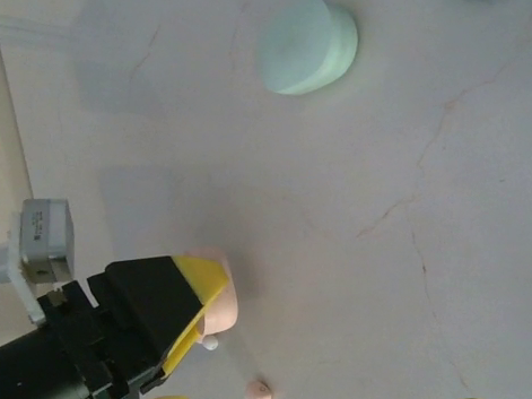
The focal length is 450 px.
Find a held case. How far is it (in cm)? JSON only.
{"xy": [224, 309], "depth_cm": 28.8}
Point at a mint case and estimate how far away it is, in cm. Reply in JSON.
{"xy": [307, 43], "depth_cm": 21.4}
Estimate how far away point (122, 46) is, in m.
0.404
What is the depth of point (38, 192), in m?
0.676
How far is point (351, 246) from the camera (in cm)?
24.9
